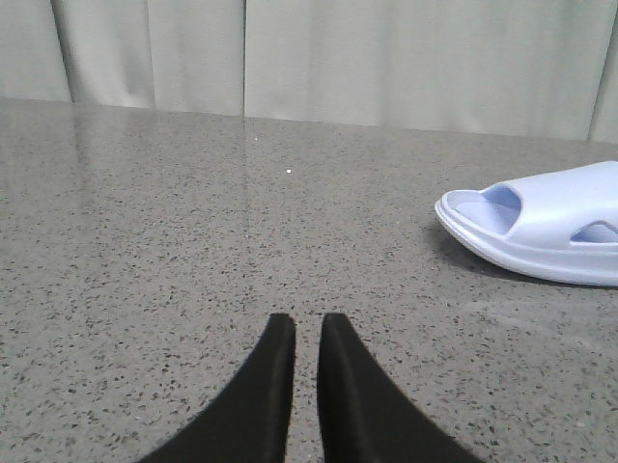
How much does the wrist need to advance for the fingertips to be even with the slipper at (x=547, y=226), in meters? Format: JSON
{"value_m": 0.168}
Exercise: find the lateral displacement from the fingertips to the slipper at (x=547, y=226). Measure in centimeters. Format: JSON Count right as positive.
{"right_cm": 14.6}
